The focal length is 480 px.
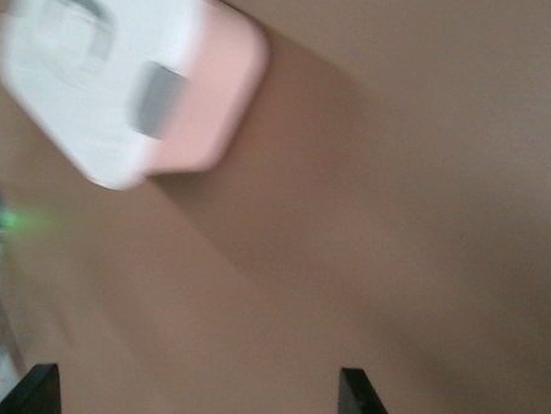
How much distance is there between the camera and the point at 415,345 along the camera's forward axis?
1.490 ft

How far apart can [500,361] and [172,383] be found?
409mm

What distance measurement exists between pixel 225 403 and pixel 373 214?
303mm

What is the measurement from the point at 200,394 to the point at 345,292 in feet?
0.835

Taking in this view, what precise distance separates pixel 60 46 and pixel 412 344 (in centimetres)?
47.8

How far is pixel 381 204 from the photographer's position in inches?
18.49

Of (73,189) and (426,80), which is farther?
(73,189)

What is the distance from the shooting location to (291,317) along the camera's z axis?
0.529m

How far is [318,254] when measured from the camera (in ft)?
1.668

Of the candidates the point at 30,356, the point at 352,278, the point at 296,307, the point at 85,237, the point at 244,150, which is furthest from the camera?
the point at 30,356

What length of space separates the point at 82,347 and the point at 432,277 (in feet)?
1.893

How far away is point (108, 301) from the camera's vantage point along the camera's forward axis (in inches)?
27.96

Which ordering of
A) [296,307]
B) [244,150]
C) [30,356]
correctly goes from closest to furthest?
[296,307]
[244,150]
[30,356]

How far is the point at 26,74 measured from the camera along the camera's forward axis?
55.5 cm

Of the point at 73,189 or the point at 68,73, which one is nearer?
the point at 68,73

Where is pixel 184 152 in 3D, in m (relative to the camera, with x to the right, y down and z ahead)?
(-0.094, -0.056, 0.486)

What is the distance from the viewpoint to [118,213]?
69.3cm

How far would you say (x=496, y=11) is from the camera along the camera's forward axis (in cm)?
41.0

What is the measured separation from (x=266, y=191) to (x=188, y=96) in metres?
0.151

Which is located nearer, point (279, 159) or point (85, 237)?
point (279, 159)

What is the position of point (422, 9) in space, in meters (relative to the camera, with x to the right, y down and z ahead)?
(0.133, -0.180, 0.443)

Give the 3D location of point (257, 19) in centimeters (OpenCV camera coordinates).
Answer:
(-2.2, -21.6, 54.5)

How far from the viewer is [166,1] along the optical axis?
410 mm
